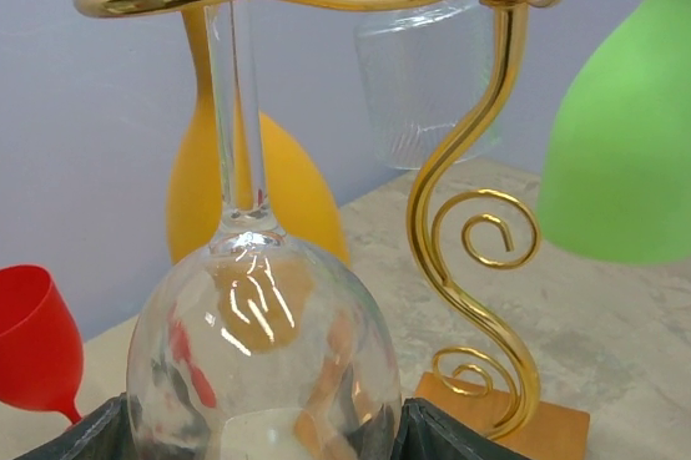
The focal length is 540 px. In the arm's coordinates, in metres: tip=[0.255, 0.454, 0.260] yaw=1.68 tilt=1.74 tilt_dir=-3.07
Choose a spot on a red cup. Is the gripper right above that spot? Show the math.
Red cup: at (19, 347)
Going straight down, the gripper lands at: (271, 430)
Offset right in the picture ≈ -0.178 m
Offset up in the picture ≈ 0.170 m
Picture right, in the arm's axes = (cos(yaw), sin(yaw)) = (cos(1.68), sin(1.68)) = (-0.109, 0.994)
Picture up, in the arm's axes = (-sin(yaw), cos(yaw)) = (-0.994, -0.109)
Move = offset right · picture right + offset up · picture up = -0.178 · (-0.109, 0.994) + 0.170 · (-0.994, -0.109) = (-0.150, -0.195) m
Goal = tip + move = (0.255, 0.454) + (-0.150, -0.195) = (0.105, 0.259) m
Length of the move = √((-0.150)² + (-0.195)²) = 0.246 m
Lined up (within 0.02 m)? 0.246 ≥ 0.02, so no
